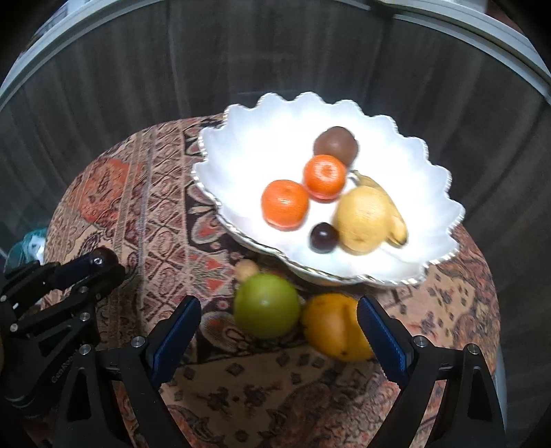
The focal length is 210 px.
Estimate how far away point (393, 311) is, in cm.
16.9
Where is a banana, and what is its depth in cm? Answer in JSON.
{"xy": [396, 221], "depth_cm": 18.4}
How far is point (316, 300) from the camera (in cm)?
14.8
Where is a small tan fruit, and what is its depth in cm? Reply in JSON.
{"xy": [246, 270], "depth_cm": 16.8}
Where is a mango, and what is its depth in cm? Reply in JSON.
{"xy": [334, 326], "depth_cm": 13.3}
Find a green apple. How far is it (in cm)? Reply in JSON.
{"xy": [266, 305], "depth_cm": 13.2}
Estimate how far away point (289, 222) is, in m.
0.187
